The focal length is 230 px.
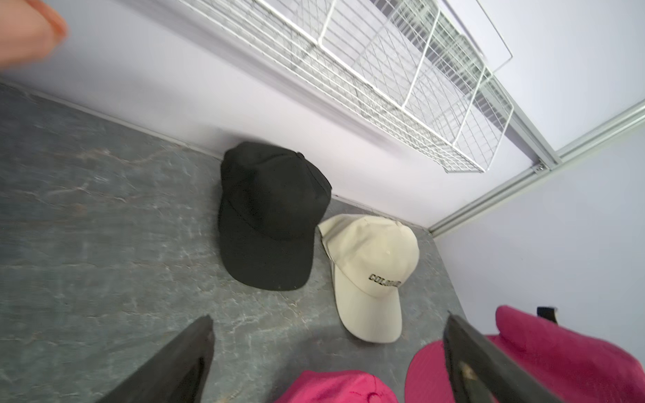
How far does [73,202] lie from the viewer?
295 mm

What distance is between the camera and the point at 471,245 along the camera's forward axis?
0.771 m

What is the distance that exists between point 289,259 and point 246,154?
17.5 cm

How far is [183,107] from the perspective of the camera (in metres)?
0.411

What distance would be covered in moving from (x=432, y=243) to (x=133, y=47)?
88.6cm

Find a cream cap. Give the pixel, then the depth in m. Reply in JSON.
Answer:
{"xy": [369, 266], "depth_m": 0.449}

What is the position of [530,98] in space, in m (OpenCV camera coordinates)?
(0.429, -0.200, 0.477)

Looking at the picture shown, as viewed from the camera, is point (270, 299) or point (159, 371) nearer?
point (159, 371)

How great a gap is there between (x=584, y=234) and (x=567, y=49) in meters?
0.429

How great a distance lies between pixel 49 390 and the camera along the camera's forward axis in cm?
21.7

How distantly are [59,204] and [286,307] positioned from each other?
32.3 centimetres

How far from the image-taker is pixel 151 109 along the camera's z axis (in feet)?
1.329

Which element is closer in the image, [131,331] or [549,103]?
[131,331]

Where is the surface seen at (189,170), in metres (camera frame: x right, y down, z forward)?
(-0.234, -0.050, 0.411)

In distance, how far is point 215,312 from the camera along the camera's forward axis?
32.4 centimetres

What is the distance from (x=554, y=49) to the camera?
40.5cm

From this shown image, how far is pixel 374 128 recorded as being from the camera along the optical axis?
0.516 meters

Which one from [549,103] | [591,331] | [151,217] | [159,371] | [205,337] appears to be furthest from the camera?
[591,331]
